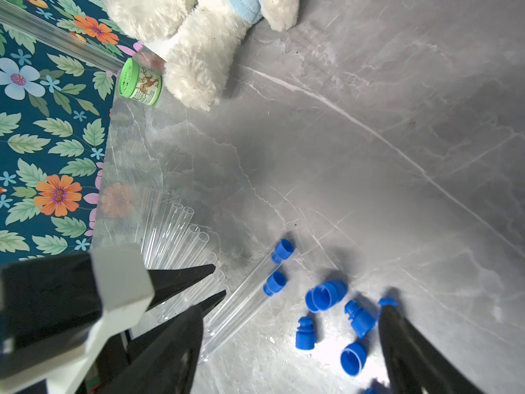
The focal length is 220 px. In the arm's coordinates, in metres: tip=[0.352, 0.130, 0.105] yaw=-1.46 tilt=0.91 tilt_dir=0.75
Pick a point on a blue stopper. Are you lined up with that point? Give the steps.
Blue stopper: pixel (363, 322)
Where the gripper would land if lowered straight down: (361, 287)
Offset right in the picture ≈ 0.004 m
Offset up in the picture ≈ -0.020 m
Picture right, in the arm's axes = (cos(yaw), sin(yaw)) = (cos(-1.46), sin(-1.46)) = (0.111, -0.994)
Picture up, in the arm's axes = (-sin(yaw), cos(yaw)) = (0.994, 0.111)
Move = offset right * picture right + offset up * picture up = 0.004 * (0.111, -0.994) + (-0.020) * (0.994, 0.111) = (-0.019, -0.006) m
Target = tip + move = (0.352, 0.130) + (-0.019, -0.006) = (0.333, 0.124) m
Distance to move = sqrt((-0.019)^2 + (-0.006)^2) = 0.01992 m
Lined up (within 0.02 m)? 0.01992 < 0.02, so yes
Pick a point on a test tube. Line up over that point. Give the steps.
Test tube: pixel (249, 288)
Where the gripper would land if lowered straight down: (361, 287)
Offset right in the picture ≈ -0.118 m
Offset up in the picture ≈ -0.013 m
Picture right, in the arm's axes = (cos(yaw), sin(yaw)) = (cos(-1.46), sin(-1.46)) = (0.111, -0.994)
Picture up, in the arm's axes = (-sin(yaw), cos(yaw)) = (0.994, 0.111)
Move = offset right * picture right + offset up * picture up = -0.118 * (0.111, -0.994) + (-0.013) * (0.994, 0.111) = (-0.026, 0.116) m
Target = tip + move = (0.352, 0.130) + (-0.026, 0.116) = (0.326, 0.246) m
Distance to move = sqrt((-0.026)^2 + 0.116^2) = 0.119 m
Lined up already (within 0.02 m)? 0.119 >= 0.02, so no
